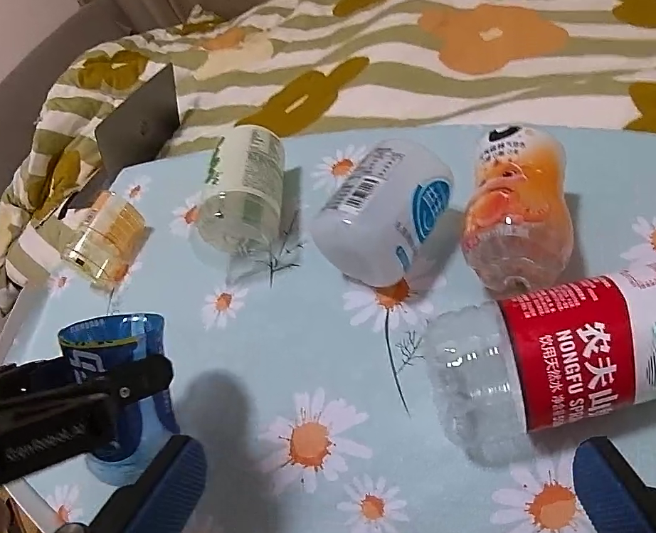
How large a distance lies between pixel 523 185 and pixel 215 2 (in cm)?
180.9

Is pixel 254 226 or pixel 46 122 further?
pixel 46 122

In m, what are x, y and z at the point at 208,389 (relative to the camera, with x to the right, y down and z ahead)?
(-0.083, 0.081, 0.281)

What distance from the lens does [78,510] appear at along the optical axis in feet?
0.872

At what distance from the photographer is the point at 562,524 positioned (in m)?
0.153

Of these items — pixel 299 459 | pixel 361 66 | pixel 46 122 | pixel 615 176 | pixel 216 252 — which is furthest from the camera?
pixel 46 122

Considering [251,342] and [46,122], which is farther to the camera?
[46,122]

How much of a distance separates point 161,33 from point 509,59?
1.396 m

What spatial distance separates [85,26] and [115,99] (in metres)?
0.659

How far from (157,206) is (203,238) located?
0.545 ft

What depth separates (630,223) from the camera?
0.225 metres

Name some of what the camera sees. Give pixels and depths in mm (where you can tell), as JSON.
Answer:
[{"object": "laptop", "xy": [140, 119], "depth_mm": 903}, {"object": "red-labelled clear cup", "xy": [569, 359]}, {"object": "striped flowered blanket", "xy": [456, 45], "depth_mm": 728}]

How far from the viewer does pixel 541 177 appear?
0.674 feet

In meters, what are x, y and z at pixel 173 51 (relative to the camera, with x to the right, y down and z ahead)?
(-0.536, -0.731, 1.292)

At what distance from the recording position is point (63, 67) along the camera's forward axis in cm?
135.8

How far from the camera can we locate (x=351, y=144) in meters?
0.366

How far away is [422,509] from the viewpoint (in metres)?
0.186

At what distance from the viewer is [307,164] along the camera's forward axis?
0.374 metres
